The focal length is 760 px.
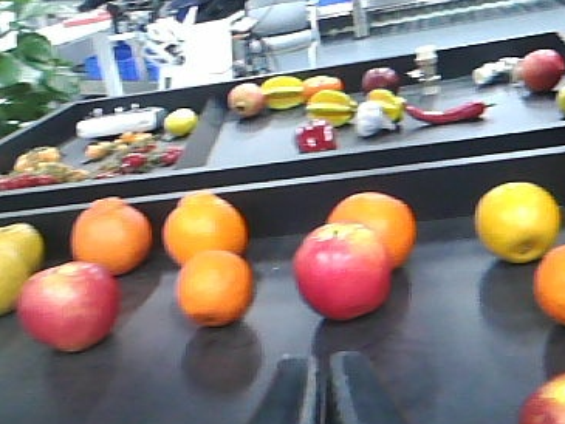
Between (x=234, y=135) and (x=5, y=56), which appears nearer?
(x=234, y=135)

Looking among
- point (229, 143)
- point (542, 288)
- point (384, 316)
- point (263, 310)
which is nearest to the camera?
point (542, 288)

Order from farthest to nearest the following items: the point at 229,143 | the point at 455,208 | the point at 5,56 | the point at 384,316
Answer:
the point at 5,56
the point at 229,143
the point at 455,208
the point at 384,316

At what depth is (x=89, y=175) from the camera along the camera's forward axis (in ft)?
4.521

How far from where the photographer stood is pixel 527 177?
0.911 m

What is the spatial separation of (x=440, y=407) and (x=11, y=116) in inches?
91.42

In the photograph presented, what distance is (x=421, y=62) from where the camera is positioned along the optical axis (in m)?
1.558

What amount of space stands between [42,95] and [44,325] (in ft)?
6.697

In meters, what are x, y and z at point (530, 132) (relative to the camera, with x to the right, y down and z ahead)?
(0.327, -0.105, 0.997)

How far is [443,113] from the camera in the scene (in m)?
1.345

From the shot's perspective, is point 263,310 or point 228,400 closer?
point 228,400

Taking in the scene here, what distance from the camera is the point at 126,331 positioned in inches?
32.08

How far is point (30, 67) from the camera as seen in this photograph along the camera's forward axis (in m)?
2.519

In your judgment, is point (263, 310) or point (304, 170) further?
point (304, 170)

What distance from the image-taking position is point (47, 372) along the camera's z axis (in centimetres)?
76.1

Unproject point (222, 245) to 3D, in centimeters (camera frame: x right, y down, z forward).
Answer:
(-7.0, 3.9, 89.6)

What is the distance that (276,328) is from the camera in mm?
754

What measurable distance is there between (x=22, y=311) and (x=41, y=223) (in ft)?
0.978

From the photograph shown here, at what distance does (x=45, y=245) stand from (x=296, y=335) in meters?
0.475

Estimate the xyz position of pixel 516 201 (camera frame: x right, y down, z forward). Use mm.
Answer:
(235, -10, 759)

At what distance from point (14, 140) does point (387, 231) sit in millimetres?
1057

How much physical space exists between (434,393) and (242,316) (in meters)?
0.256

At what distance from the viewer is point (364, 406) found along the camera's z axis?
0.319 feet
